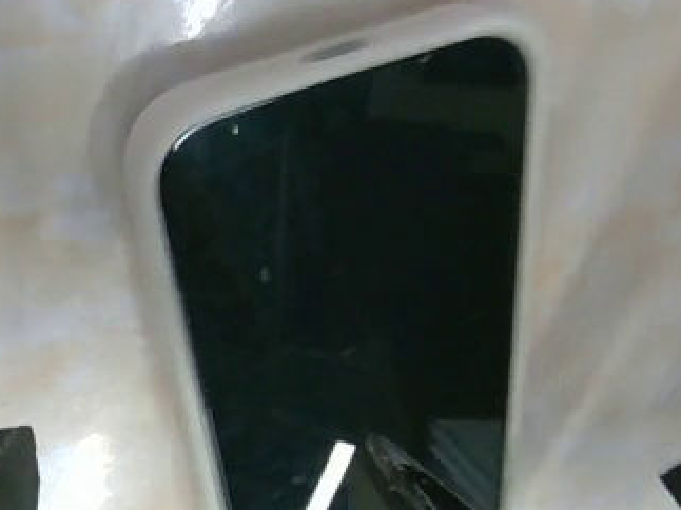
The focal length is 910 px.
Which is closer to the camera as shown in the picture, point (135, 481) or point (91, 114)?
point (91, 114)

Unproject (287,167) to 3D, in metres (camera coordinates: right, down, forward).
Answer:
(-0.009, -0.014, 0.154)

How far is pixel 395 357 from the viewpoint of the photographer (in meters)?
0.188

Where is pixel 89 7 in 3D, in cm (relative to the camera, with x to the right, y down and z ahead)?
(-3.9, -3.8, 14.0)

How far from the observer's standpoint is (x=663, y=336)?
244 mm

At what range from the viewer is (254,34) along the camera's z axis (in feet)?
0.507

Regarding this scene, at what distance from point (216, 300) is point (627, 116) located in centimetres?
9.6

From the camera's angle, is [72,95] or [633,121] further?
[633,121]

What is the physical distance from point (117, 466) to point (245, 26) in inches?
3.72

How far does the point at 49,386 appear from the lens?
169mm

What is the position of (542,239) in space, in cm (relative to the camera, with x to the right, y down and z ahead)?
(4.2, -0.3, 20.8)

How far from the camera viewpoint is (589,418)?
0.248 meters

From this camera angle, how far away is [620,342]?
238 mm

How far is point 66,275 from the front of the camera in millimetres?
159

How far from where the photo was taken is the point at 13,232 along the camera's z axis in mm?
151

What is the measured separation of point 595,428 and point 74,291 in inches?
5.95

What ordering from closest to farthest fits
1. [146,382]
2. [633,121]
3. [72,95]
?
[72,95], [146,382], [633,121]

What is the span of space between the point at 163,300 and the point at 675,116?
0.380ft

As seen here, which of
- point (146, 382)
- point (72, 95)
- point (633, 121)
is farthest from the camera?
point (633, 121)

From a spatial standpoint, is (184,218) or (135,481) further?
(135,481)

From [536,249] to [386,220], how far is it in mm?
51

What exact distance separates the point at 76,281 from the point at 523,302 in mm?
104

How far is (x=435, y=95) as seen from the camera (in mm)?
162
